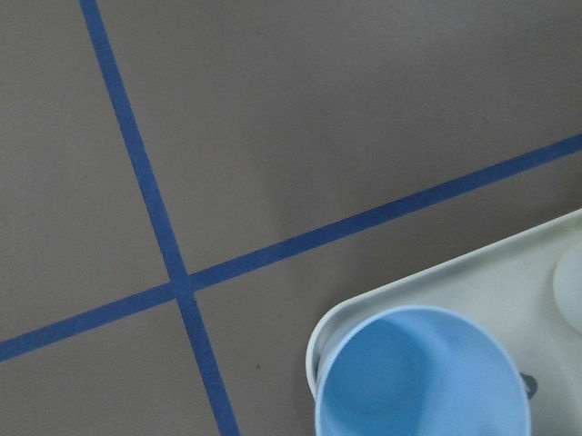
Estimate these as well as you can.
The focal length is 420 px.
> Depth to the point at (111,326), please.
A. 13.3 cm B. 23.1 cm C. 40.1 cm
B
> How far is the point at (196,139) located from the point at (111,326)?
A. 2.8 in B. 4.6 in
B
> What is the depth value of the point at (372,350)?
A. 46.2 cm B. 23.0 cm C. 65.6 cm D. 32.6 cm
B
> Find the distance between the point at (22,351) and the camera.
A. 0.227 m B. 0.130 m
A
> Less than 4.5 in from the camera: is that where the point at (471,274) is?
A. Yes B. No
B
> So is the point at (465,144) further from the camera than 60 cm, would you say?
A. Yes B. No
B
